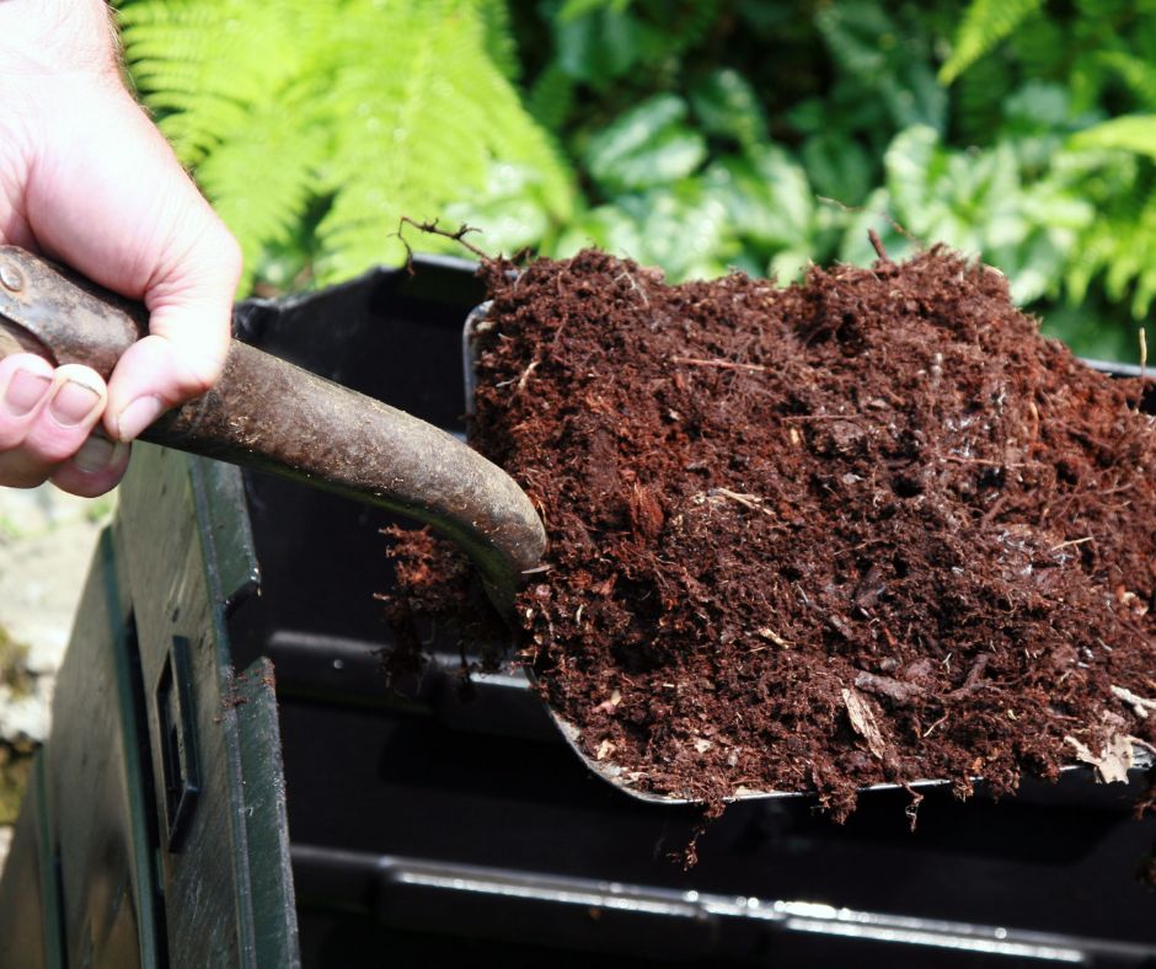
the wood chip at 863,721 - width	0.8 cm
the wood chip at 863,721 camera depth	54.4 cm
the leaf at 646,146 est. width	4.5 cm
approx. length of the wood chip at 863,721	2.5 cm
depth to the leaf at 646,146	96.4 cm
